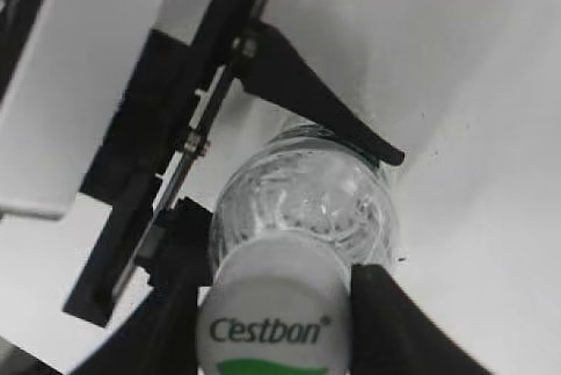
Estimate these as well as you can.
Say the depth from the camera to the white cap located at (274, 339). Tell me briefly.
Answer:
Maybe 10.1 cm.
